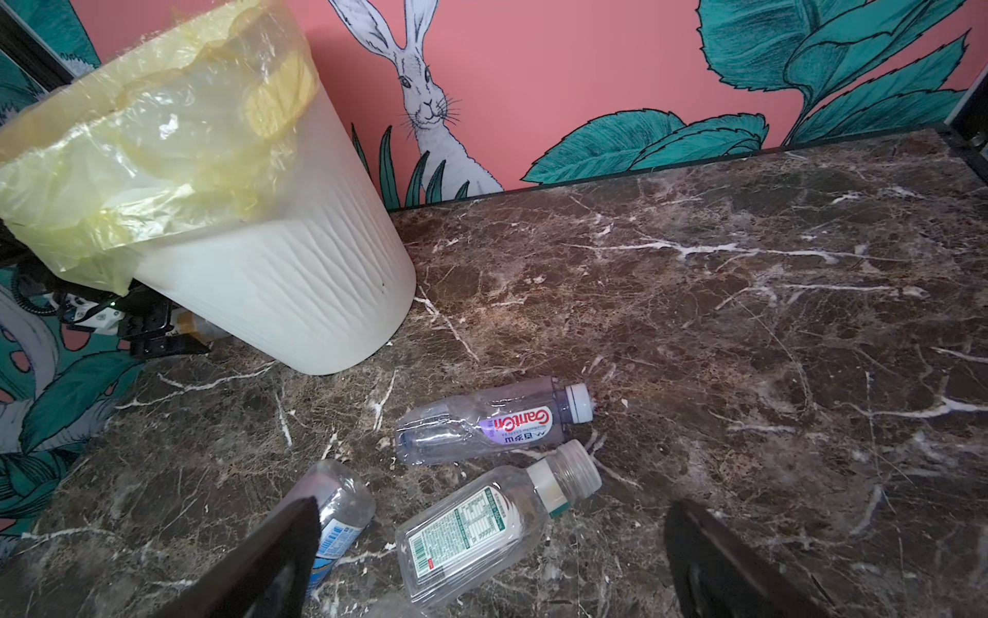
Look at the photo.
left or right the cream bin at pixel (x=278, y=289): Left
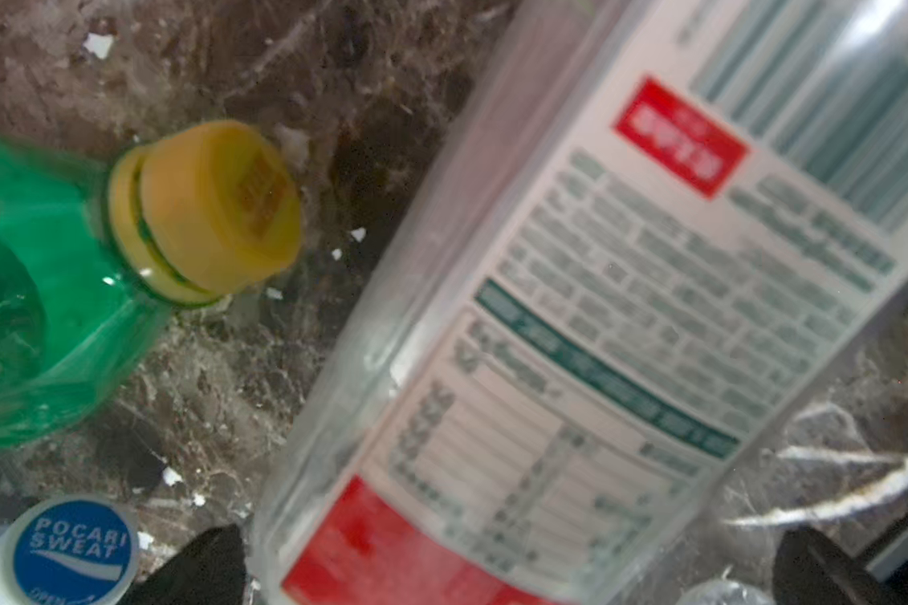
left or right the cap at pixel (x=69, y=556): Left
